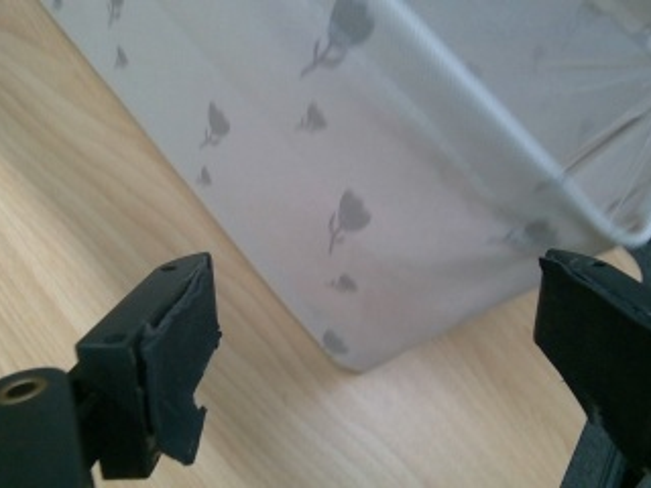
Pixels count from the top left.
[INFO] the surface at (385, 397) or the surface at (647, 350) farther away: The surface at (385, 397).
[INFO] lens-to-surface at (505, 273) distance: 17.1 centimeters.
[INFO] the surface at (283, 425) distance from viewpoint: 26.0 centimeters.
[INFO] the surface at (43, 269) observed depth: 25.3 centimeters.
